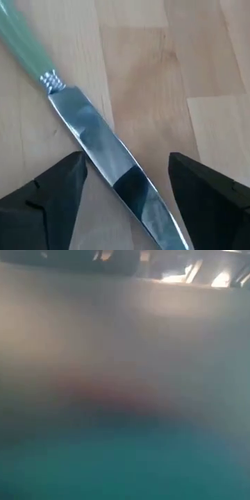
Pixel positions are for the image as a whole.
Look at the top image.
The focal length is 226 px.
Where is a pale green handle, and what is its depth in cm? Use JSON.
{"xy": [14, 38], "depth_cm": 10.5}
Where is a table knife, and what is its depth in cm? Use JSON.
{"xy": [93, 149], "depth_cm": 10.2}
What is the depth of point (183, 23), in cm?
13.0
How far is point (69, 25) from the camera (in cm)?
11.6
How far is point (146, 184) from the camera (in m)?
0.105
